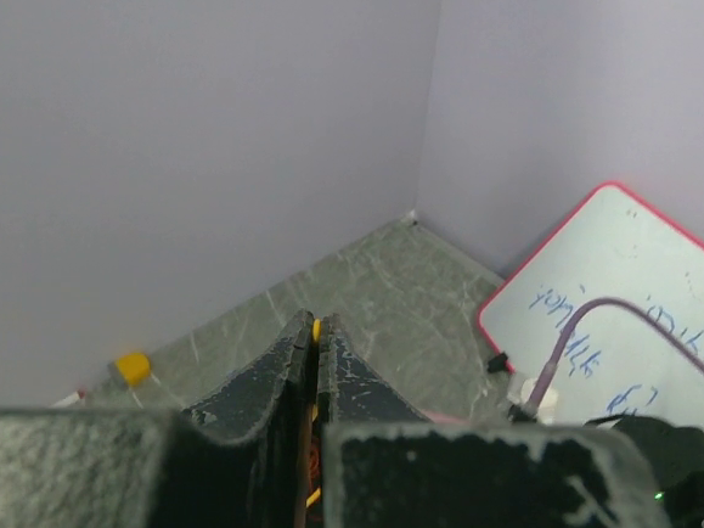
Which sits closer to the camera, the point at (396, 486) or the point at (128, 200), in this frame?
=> the point at (396, 486)
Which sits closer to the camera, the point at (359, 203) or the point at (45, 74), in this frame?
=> the point at (45, 74)
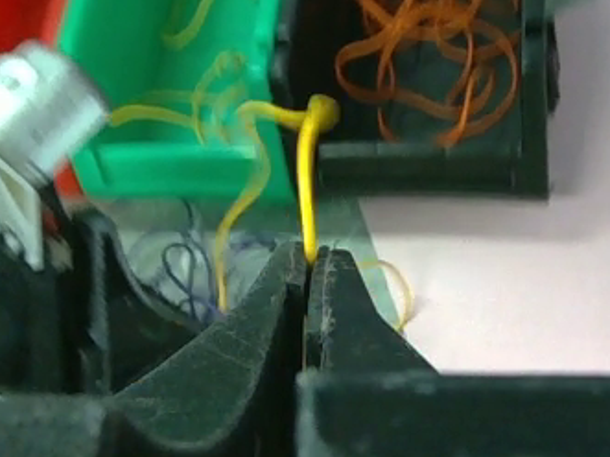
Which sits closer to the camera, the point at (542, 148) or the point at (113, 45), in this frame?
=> the point at (542, 148)
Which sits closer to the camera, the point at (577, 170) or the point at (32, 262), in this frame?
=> the point at (32, 262)
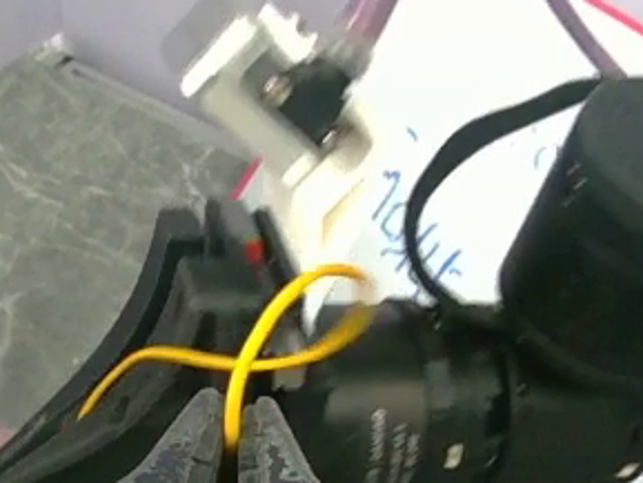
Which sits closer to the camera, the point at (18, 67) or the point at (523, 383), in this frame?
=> the point at (523, 383)
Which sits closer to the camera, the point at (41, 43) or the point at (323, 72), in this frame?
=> the point at (323, 72)
